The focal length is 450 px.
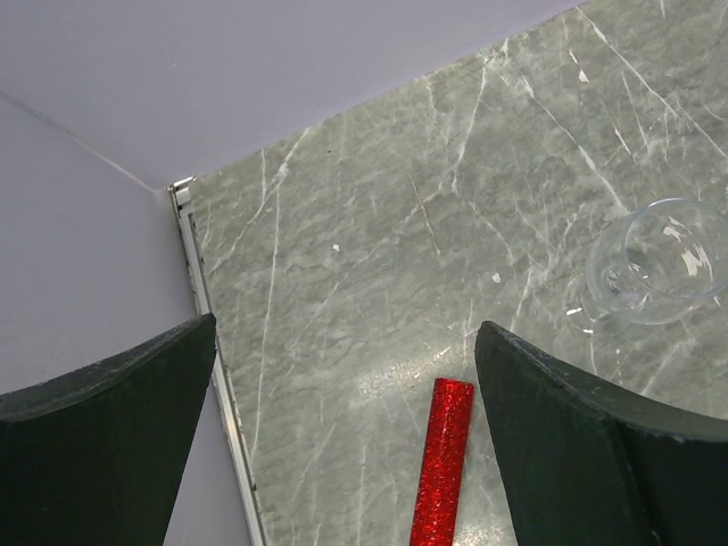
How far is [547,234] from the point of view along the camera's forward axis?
0.472 metres

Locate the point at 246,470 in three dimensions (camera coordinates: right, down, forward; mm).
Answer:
(-131, 219, 499)

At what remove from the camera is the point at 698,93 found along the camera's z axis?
46.6 centimetres

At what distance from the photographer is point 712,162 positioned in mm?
448

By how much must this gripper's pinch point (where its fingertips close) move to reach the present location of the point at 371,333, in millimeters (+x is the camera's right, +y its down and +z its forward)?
(16, 47, 346)

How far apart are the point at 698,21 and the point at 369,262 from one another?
446mm

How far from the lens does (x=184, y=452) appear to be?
0.410 ft

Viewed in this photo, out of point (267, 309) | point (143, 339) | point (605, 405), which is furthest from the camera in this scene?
point (267, 309)

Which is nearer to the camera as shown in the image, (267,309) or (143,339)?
(143,339)

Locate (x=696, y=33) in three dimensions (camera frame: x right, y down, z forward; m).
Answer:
(0.363, -0.264, 0.480)

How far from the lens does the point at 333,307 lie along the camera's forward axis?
1.679 feet

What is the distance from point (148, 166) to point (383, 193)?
0.303 meters

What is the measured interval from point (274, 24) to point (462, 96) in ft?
0.754

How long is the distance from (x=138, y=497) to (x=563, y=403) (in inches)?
3.69

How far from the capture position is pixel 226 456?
1.672 feet

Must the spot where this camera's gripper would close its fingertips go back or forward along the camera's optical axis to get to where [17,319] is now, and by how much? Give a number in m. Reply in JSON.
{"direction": "forward", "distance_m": 0.195}

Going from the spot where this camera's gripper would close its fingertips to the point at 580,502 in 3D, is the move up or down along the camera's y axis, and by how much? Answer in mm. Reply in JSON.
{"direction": "down", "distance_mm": 22}

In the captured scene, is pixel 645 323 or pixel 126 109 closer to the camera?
pixel 645 323

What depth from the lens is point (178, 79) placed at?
459mm

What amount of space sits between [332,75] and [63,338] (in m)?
0.388

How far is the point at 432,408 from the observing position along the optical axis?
0.432 metres

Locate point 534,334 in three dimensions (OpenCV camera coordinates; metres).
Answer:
(0.175, 0.060, 0.453)

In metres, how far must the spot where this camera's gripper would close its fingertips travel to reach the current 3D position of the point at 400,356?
0.342

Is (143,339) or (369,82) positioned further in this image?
(369,82)

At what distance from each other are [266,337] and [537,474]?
1.494 ft

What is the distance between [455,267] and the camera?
19.22 inches

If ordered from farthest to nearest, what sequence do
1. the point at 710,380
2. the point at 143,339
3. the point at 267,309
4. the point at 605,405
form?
the point at 267,309
the point at 143,339
the point at 710,380
the point at 605,405
